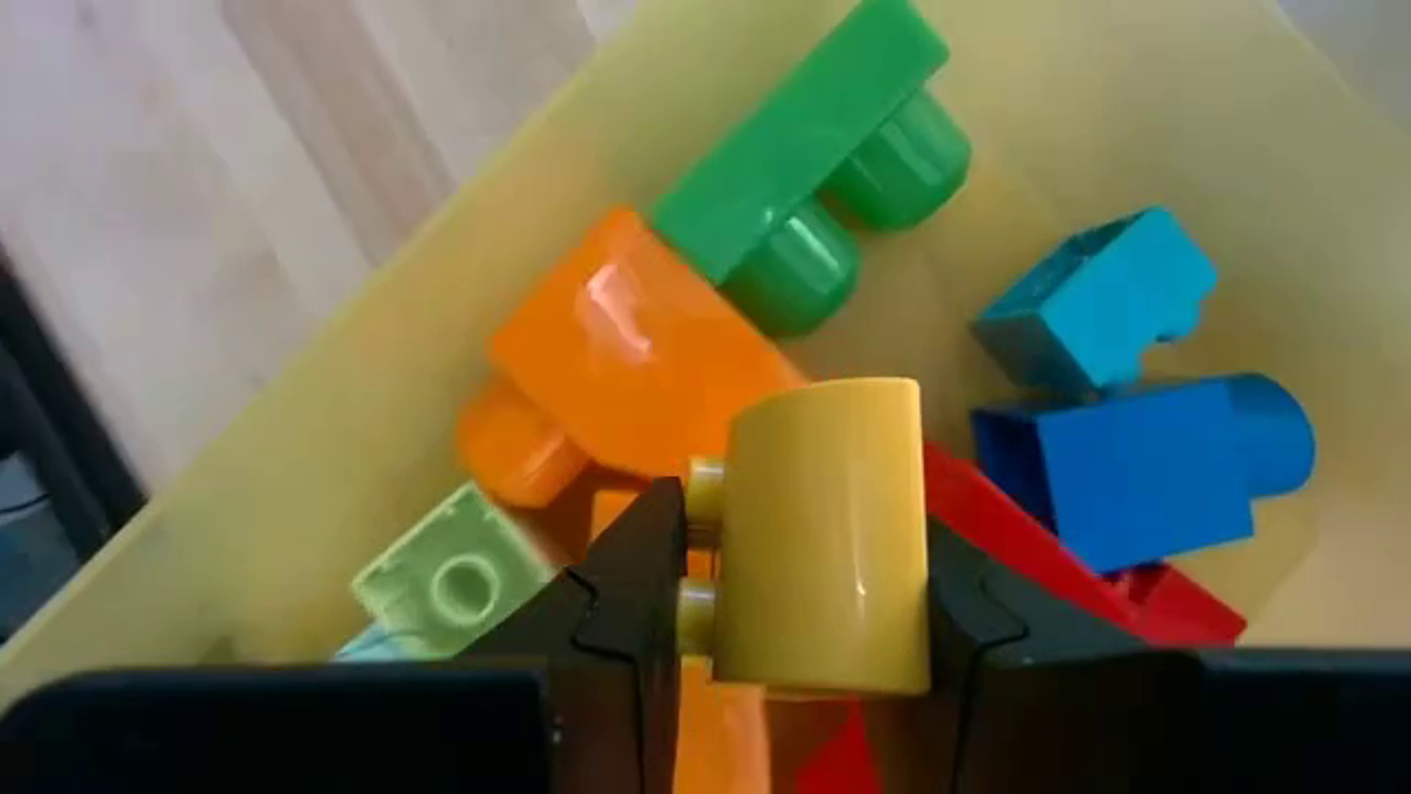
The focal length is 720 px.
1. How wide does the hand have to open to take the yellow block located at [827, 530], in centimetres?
Close to 2.3 cm.
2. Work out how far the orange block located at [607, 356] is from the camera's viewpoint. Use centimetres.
I'd say 12.9 cm.
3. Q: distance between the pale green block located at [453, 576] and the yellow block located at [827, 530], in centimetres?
They're about 9.3 cm apart.
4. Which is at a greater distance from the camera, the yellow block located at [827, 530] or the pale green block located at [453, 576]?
The pale green block is the more distant one.
